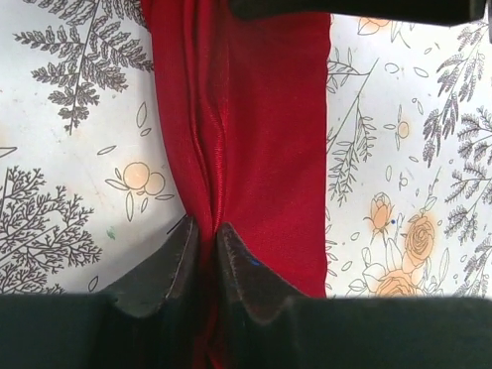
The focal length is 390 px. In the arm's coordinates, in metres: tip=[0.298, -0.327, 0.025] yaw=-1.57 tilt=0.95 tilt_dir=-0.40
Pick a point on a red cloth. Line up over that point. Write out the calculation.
Red cloth: pixel (241, 84)
Going straight down, the gripper lands at: (199, 227)
Error right in the image: about 0.011 m
Error up in the image: about 0.055 m
Image right, in the arm's axes = (cos(yaw), sin(yaw)) = (cos(-1.57), sin(-1.57)) = (0.001, -1.000)
Image up, in the arm's axes = (-sin(yaw), cos(yaw)) = (1.000, 0.001)
Move = error right * image right + error up * image up = 0.011 * (0.001, -1.000) + 0.055 * (1.000, 0.001) = (0.055, -0.011) m
Goal = tip + move = (0.298, -0.327) + (0.055, -0.011) = (0.353, -0.338) m
Distance to move = sqrt(0.055^2 + (-0.011)^2) = 0.056 m
Lined up to begin with (within 0.02 m)? 0.056 >= 0.02, so no
